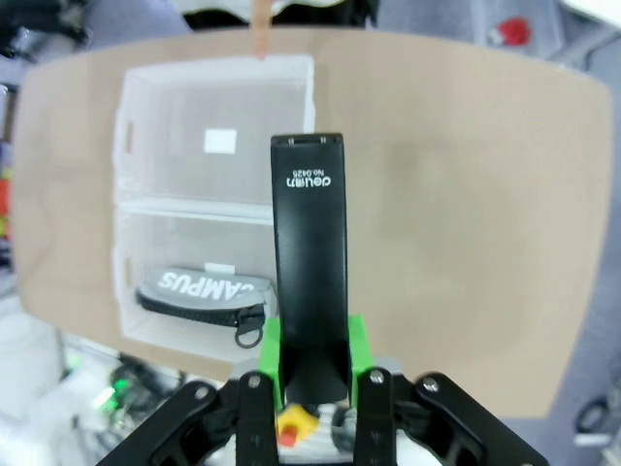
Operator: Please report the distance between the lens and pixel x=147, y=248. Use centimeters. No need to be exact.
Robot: 55
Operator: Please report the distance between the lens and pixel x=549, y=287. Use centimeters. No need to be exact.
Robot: 46
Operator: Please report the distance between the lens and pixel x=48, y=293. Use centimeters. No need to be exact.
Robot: 62
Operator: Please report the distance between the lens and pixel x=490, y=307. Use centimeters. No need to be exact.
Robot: 48
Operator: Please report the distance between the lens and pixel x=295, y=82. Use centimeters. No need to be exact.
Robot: 47
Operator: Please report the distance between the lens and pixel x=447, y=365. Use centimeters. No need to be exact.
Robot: 51
